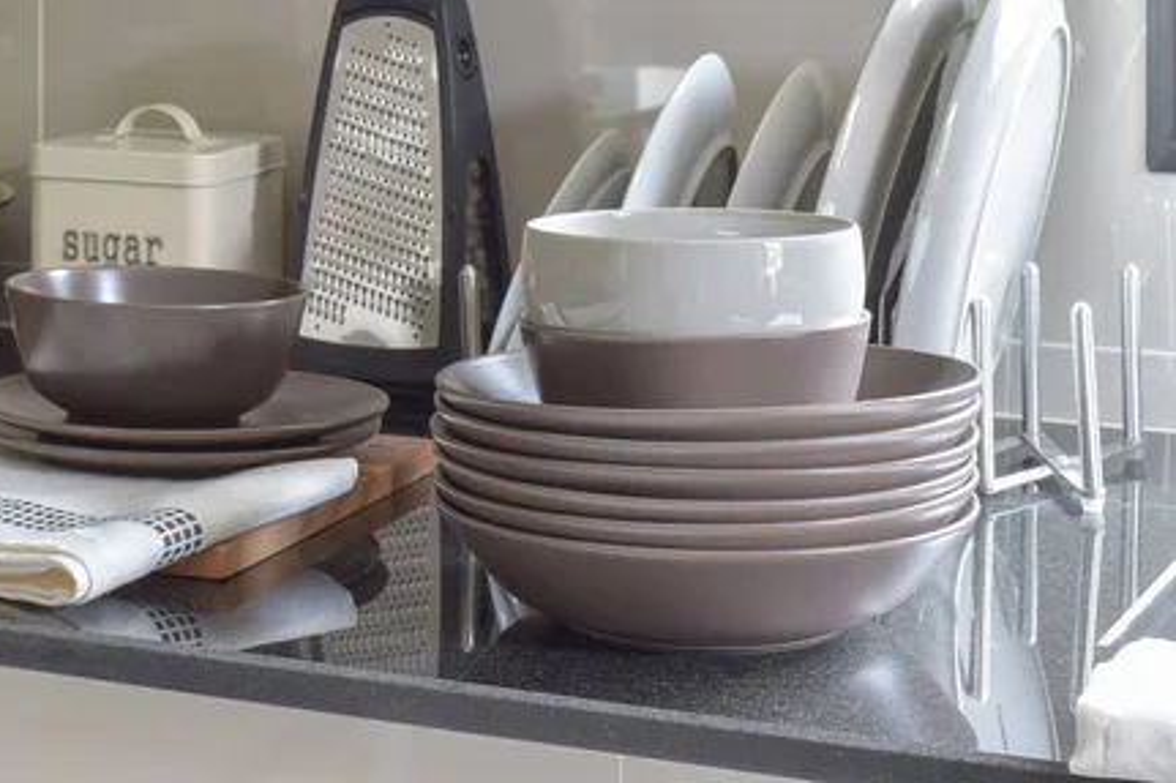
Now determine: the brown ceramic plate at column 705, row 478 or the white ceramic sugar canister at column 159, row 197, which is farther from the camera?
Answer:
the white ceramic sugar canister
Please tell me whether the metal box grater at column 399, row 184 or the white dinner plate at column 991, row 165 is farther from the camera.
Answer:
the metal box grater
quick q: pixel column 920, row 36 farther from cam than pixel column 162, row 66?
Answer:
no
